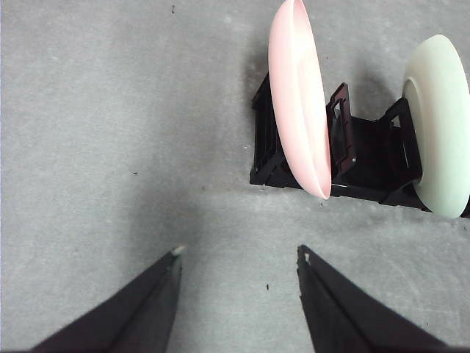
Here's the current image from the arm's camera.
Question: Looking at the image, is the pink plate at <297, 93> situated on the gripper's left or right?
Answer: Right

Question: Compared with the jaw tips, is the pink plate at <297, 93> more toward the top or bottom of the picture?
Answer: Top

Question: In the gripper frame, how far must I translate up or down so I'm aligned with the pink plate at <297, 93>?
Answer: Up 42 millimetres

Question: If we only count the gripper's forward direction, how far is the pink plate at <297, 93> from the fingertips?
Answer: 151 millimetres

